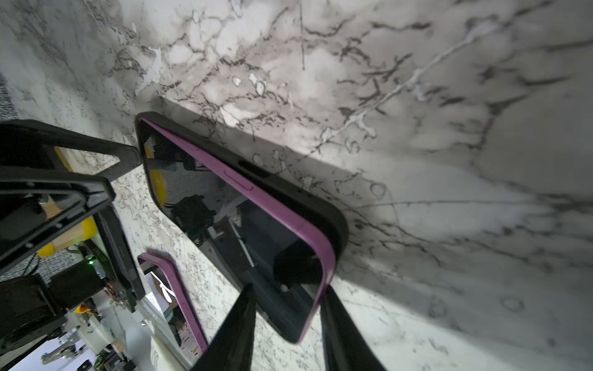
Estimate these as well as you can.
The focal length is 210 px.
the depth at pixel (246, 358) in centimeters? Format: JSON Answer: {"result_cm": 7.9}
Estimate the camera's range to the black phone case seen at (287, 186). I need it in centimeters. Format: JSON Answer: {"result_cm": 9.8}
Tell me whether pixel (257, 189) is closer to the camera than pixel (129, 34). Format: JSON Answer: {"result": true}
